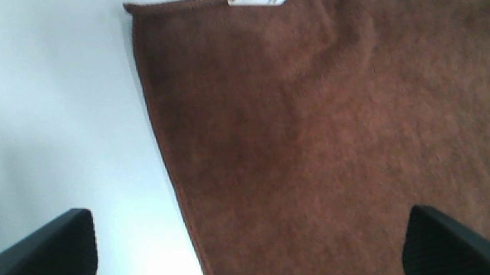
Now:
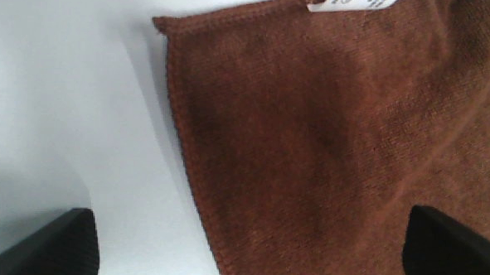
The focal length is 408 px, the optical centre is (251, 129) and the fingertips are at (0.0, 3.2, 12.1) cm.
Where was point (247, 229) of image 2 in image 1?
[190, 153]
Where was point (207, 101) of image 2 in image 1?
[160, 61]
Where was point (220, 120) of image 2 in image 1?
[169, 74]
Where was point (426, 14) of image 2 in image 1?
[314, 10]
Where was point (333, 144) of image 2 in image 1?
[251, 97]
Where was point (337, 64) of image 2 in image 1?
[249, 41]
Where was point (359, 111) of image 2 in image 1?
[269, 75]
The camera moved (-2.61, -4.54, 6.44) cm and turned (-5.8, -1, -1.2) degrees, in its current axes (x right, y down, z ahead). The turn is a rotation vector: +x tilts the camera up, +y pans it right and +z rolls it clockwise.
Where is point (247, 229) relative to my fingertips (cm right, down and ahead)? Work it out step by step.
Same point in image 1: (190, 153)
Lens distortion: small
Corrected for the turn = (190, 153) rotated by (5.8, 1, 1.2) degrees = (197, 110)
Parallax in y = 110 - 229 = -119 px
Pixels from centre = 110 - 129 = -19 px
Depth = (focal length * move down - pixels from centre * move ahead) / parallax = (408 * (-4.54) - (-19) * 6.44) / (-119) = (-1852.32 - (-122.36)) / (-119) = -1729.96 / (-119) = 14.5 cm
Right of the camera = (x - centre x) * depth / focal length = (247 - 251) * 14.5 / 408 = -0.1 cm
Down from the camera = (y - centre y) * depth / focal length = (229 - 129) * 14.5 / 408 = 3.6 cm
Offset = (right, down, depth) - fingertips = (-0.1, 3.6, 14.5) - (0.0, 3.2, 12.1) = (-0.1, 0.4, 2.4) cm
If I closed now, would that point be between the fingertips? no
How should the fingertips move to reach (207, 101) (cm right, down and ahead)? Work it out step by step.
Same point in image 1: (160, 61)
Lens distortion: small
Corrected for the turn = (160, 61) rotated by (5.8, 1, 1.2) degrees = (167, 16)
Parallax in y = 16 - 101 = -85 px
Pixels from centre = 16 - 129 = -113 px
Depth = (focal length * move down - pixels from centre * move ahead) / parallax = (408 * (-4.54) - (-113) * 6.44) / (-85) = (-1852.32 - (-727.72)) / (-85) = -1124.6 / (-85) = 13.2 cm
Right of the camera = (x - centre x) * depth / focal length = (207 - 251) * 13.2 / 408 = -1.4 cm
Down from the camera = (y - centre y) * depth / focal length = (101 - 129) * 13.2 / 408 = -0.9 cm
Offset = (right, down, depth) - fingertips = (-1.4, -0.9, 13.2) - (0.0, 3.2, 12.1) = (-1.4, -4.1, 1.1) cm
If I closed now, would that point be between the fingertips? no
